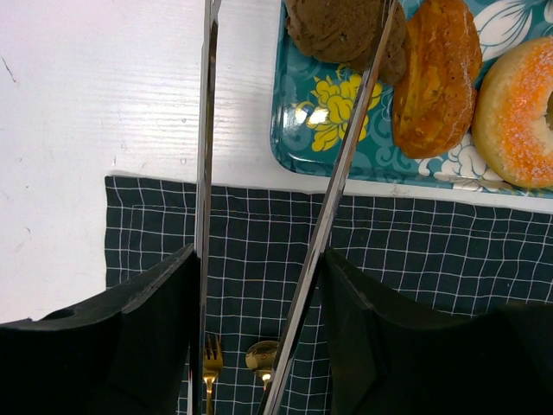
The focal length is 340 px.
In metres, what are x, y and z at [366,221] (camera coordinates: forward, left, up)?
(0.264, -0.073, -0.007)

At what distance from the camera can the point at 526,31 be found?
232 millimetres

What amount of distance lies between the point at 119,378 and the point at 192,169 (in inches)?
7.69

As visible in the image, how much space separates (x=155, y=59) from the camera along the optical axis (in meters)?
0.233

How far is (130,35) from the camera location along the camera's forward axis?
22.9 centimetres

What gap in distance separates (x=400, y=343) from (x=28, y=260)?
11.88 inches

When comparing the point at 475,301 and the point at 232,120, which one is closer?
the point at 232,120

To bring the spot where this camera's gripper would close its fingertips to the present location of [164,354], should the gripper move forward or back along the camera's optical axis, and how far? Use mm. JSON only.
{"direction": "back", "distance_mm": 51}

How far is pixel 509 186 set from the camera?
0.833 feet

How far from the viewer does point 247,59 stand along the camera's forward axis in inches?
9.22

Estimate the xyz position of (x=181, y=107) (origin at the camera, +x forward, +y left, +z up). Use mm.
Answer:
(241, 66, 75)

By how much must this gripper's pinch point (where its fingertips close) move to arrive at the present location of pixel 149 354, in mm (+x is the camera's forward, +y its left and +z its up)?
(-62, 27, -20)

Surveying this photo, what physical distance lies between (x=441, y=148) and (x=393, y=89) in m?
0.053

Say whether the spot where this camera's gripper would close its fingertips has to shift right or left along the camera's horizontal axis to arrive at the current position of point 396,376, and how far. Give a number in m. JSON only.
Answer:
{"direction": "right", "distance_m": 0.027}

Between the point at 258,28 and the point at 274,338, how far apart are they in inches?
9.42

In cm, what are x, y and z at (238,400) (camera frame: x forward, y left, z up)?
(30.2, 3.1, -16.9)

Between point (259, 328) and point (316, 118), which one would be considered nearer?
point (316, 118)

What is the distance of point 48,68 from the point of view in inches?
9.13

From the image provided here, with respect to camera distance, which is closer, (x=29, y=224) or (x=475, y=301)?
(x=29, y=224)

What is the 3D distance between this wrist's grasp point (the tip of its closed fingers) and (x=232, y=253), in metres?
0.122

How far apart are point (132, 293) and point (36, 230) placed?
0.225 m

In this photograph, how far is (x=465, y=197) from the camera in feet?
0.867

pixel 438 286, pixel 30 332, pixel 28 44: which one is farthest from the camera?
pixel 438 286

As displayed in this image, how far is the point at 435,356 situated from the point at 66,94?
0.274 metres

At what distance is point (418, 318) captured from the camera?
0.067 metres

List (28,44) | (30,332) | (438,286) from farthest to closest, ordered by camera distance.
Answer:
(438,286) > (28,44) > (30,332)

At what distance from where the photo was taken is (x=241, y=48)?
0.233 meters
